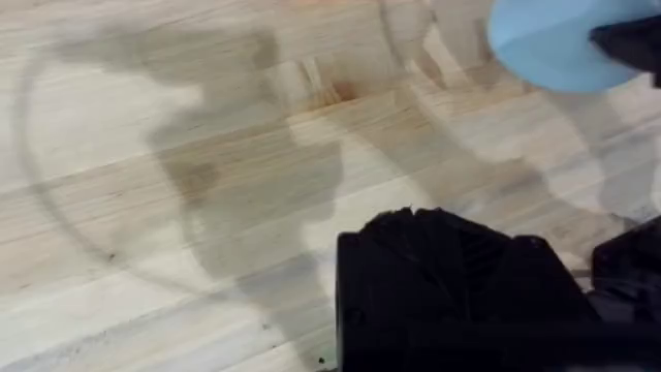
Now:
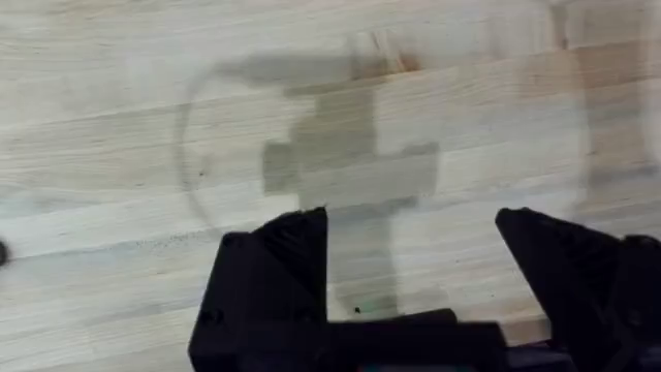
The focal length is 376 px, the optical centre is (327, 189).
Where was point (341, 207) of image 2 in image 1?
[291, 258]
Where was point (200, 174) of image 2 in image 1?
[111, 255]
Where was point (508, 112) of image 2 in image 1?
[446, 130]
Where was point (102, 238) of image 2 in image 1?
out of view
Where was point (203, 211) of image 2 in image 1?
[122, 299]
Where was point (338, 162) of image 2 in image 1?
[280, 211]
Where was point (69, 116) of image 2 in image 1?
out of view
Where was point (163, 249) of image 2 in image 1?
[75, 357]
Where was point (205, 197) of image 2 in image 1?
[121, 283]
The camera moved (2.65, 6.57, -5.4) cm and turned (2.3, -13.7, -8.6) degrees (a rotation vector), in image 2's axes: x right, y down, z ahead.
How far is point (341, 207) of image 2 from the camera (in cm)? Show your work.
Same point in image 1: (291, 258)
Lens distortion: small
Corrected for the turn = (291, 258) rotated by (-2.3, 13.7, 8.6) degrees = (370, 274)
Parallax in y = 274 - 207 = 67 px
Pixels from centre = 274 - 189 = 85 px
Depth = (focal length × move down - pixels from centre × move ahead) / parallax = (376 × 6.57 - 85 × (-5.4)) / 67 = (2470.32 - (-459)) / 67 = 2929.32 / 67 = 43.7 cm
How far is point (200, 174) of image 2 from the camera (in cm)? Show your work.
Same point in image 1: (111, 255)
Lens distortion: small
Corrected for the turn = (111, 255) rotated by (-2.3, 13.7, 8.6) degrees = (209, 240)
Parallax in y = 240 - 174 = 66 px
Pixels from centre = 240 - 189 = 51 px
Depth = (focal length × move down - pixels from centre × move ahead) / parallax = (376 × 6.57 - 51 × (-5.4)) / 66 = (2470.32 - (-275.4)) / 66 = 2745.72 / 66 = 41.6 cm
